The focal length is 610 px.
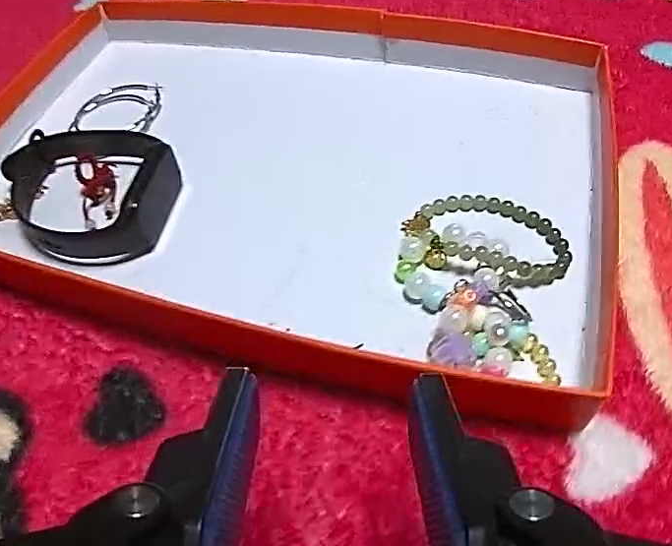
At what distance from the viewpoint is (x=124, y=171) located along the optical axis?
0.901 ft

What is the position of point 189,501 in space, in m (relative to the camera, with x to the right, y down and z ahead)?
(-0.021, 0.034, 0.084)

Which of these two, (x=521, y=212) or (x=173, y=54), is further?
(x=173, y=54)

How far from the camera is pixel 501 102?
283 mm

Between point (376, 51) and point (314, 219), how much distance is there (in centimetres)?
11.7

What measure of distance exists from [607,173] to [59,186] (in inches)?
9.80

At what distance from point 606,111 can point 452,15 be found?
14.2 cm

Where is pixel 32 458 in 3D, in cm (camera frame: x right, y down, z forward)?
(-10.6, 6.7, 18.7)

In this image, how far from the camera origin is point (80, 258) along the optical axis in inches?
9.26

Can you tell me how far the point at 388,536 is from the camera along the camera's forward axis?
169 mm

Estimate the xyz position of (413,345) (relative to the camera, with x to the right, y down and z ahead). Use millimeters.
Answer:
(27, 25, 207)

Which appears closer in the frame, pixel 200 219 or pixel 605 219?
pixel 605 219

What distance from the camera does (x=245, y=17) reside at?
0.315 metres

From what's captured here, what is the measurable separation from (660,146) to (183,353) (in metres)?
0.233

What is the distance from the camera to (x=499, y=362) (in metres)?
0.191

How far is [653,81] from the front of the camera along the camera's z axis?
0.286m

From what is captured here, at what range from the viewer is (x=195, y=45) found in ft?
1.104

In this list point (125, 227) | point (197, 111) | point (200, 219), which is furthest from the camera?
point (197, 111)

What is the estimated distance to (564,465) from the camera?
176 millimetres

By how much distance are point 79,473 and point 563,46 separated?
0.924 feet

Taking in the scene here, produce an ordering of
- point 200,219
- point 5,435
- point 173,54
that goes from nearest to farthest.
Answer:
point 5,435 → point 200,219 → point 173,54

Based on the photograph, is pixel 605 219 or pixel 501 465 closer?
pixel 501 465

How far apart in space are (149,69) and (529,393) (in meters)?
0.277
